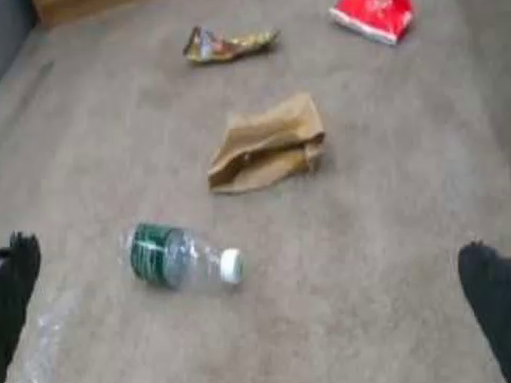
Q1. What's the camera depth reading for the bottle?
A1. 25.9 in

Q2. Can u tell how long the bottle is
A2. 6.2 in

